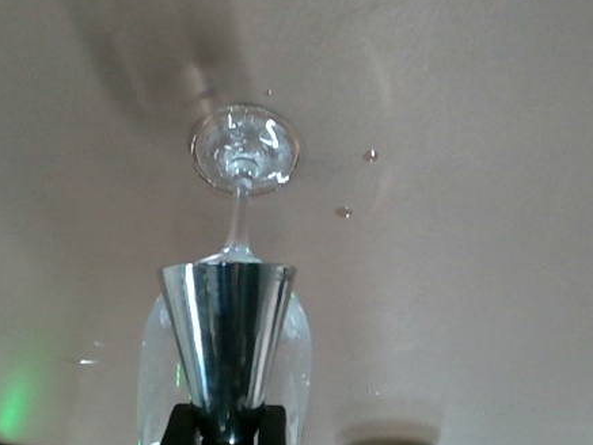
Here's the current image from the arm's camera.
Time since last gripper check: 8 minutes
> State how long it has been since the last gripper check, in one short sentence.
It has been 8 minutes since the last gripper check.
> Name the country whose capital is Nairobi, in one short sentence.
Nairobi is the capital of Kenya.
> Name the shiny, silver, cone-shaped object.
A metal jigger
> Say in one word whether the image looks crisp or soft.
Soft
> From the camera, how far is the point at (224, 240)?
About 394 millimetres from the camera.
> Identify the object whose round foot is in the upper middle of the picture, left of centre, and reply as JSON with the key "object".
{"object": "wine glass"}
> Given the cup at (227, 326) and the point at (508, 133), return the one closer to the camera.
It looks like the cup at (227, 326) is nearer.
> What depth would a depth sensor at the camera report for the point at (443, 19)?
Maybe 276 millimetres.
